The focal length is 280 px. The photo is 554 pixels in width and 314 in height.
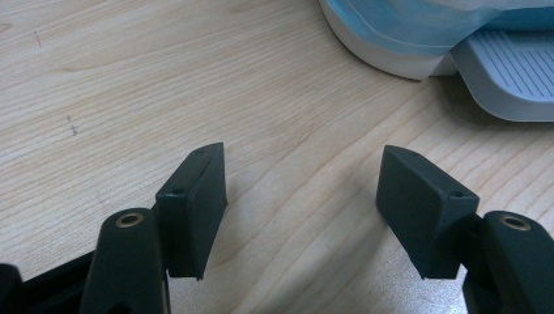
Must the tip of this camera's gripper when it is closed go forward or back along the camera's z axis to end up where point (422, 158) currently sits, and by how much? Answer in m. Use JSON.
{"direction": "back", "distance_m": 0.030}

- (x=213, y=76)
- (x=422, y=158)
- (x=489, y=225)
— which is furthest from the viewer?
(x=213, y=76)

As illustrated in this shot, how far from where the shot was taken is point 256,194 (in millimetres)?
107

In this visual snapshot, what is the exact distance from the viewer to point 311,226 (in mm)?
101

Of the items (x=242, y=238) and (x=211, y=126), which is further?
(x=211, y=126)

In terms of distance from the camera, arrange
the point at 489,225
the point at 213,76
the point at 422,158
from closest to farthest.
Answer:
the point at 489,225
the point at 422,158
the point at 213,76

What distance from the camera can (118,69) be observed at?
137mm

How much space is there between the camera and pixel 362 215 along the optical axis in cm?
10.3

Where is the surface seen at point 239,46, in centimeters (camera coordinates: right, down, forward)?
(-1.8, -5.7, 14.5)

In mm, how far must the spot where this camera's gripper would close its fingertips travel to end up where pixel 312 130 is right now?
21

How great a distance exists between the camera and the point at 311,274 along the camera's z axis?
0.09 meters

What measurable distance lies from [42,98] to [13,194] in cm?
4.7

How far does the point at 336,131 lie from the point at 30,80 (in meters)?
0.14

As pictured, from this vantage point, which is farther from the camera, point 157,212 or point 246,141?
point 246,141

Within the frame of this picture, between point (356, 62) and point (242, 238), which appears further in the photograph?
point (356, 62)

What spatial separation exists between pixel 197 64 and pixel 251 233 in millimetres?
87

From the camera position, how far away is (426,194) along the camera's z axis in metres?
0.07

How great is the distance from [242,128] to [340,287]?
0.233 feet

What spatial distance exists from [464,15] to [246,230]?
0.10 meters

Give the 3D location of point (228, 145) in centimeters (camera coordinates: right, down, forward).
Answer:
(-2.0, -0.4, 11.7)

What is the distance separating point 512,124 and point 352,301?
10.5 cm

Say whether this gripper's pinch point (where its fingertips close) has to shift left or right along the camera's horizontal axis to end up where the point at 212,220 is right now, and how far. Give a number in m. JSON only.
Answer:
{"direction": "left", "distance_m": 0.028}

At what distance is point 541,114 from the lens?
92 millimetres

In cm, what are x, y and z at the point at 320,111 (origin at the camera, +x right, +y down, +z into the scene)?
(2.0, -2.0, 12.6)

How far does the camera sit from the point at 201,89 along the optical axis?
0.13 m

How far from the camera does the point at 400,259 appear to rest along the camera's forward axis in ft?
0.32

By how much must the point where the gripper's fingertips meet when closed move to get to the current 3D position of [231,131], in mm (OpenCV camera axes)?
(-29, -17, 8)
